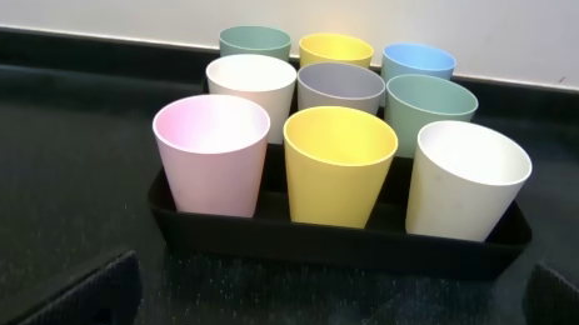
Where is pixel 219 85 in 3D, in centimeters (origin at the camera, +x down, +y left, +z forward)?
(-6.0, 5.4, 32.0)

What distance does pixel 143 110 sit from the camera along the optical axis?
444 millimetres

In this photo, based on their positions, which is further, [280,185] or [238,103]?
[280,185]

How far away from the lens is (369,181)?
25.2 centimetres

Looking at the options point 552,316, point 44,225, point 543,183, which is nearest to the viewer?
point 552,316

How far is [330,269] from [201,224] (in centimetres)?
9.5

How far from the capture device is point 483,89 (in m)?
0.459

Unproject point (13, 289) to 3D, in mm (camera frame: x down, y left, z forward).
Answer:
(78, 169, 258)

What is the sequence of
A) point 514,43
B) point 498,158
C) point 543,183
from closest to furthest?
point 498,158 < point 543,183 < point 514,43

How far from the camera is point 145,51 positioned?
0.477 meters

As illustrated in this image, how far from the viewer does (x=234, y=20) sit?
1.513ft

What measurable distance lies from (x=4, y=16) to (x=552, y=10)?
62.4 centimetres

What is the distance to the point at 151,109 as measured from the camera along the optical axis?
447mm

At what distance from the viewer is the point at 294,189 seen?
274mm

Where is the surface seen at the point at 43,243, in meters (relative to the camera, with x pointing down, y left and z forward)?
(0.056, 0.170, 0.290)

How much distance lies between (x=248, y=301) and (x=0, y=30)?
449mm

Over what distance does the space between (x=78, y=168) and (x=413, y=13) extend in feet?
1.212

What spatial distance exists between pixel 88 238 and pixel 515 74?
1.537 ft

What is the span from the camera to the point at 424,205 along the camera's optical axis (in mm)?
267

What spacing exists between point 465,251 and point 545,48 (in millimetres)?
315

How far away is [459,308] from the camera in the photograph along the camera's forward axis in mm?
265

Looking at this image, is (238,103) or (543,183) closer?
(238,103)
